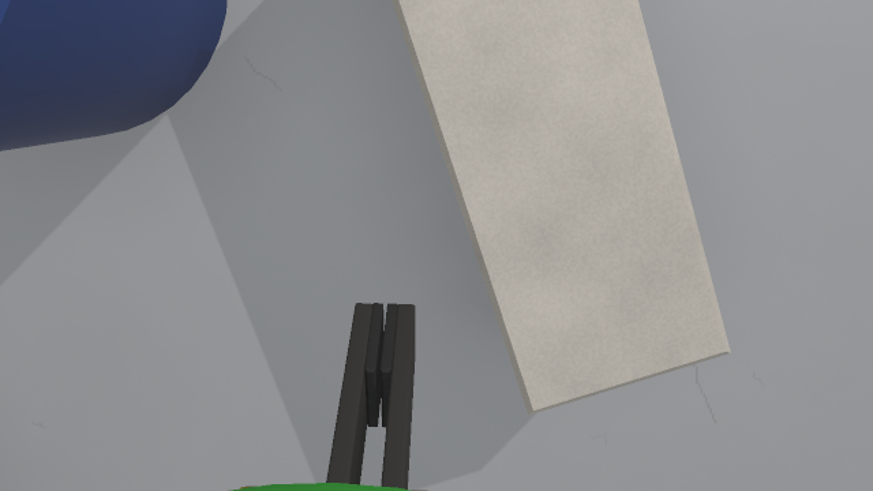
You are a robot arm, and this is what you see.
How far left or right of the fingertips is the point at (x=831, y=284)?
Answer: Right by 13.2 cm.
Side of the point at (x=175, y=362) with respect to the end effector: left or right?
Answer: Left.
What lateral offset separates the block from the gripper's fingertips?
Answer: Right by 3.9 cm.
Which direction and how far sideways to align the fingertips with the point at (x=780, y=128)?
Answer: Right by 11.1 cm.
